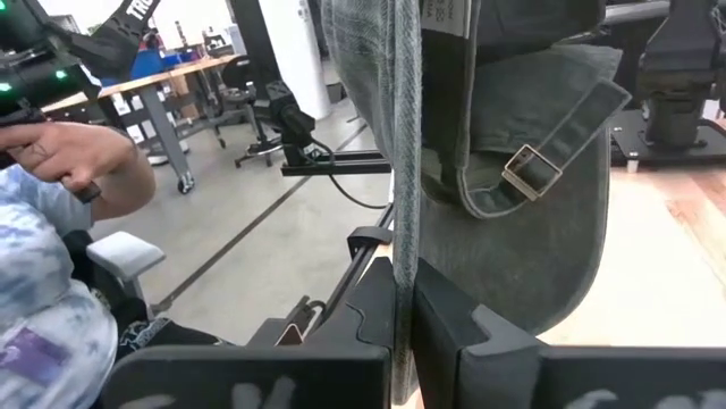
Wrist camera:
depth to the surface at column 166, row 230: 2.689 m
the surface at column 706, row 58 z-depth: 0.425 m
the surface at column 694, row 127 to the surface at column 166, row 230 straight line: 2.917 m
which farther the surface at column 530, row 71 or the surface at column 694, row 127: The surface at column 694, row 127
the surface at column 540, row 84 or the surface at column 649, row 128 farther away: The surface at column 649, row 128
the surface at column 649, row 128 ↔ the surface at column 327, row 261 distance: 1.609 m
the surface at column 327, row 261 observed depth: 1.954 m
